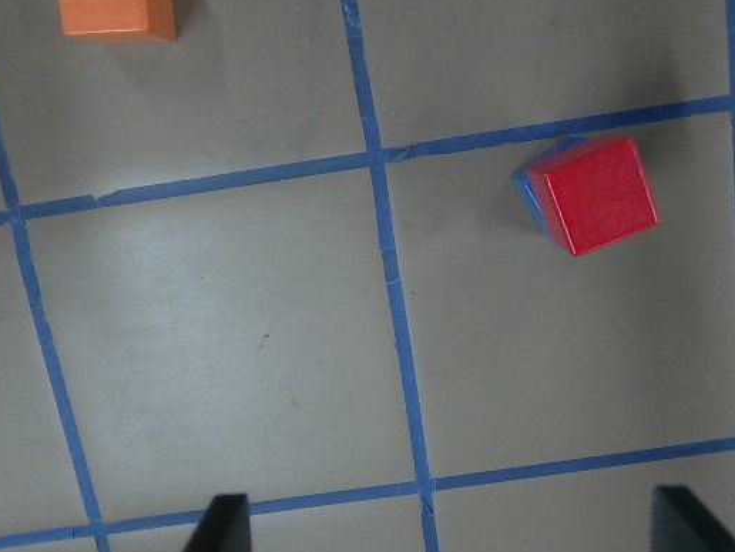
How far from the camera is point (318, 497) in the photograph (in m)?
0.492

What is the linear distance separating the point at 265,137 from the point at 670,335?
307 millimetres

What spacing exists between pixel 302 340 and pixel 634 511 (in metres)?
0.275

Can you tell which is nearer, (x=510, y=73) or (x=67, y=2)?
(x=67, y=2)

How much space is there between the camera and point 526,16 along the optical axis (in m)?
0.410

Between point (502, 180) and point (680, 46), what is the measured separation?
139mm

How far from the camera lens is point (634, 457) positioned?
47.4 centimetres

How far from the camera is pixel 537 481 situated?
1.580 feet

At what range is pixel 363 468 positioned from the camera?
1.593 feet

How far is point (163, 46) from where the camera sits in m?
0.426

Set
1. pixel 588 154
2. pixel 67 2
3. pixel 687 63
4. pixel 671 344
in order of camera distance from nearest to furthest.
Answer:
pixel 588 154 → pixel 67 2 → pixel 687 63 → pixel 671 344

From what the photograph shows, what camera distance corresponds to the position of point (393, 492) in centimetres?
48.9

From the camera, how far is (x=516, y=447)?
1.563ft

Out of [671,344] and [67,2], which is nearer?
[67,2]

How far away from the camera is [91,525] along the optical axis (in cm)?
50.6

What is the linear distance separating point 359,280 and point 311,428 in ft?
0.378

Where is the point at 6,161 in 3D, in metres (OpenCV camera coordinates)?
(-0.239, -0.076, 0.448)

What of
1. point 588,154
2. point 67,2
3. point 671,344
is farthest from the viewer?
point 671,344

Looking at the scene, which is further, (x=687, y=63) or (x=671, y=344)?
(x=671, y=344)

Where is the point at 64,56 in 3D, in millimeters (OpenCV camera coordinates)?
(-194, -141, 431)

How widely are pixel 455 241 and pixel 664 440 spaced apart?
0.211m

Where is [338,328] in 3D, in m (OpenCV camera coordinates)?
(-0.020, 0.037, 0.463)

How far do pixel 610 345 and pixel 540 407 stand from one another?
0.065m
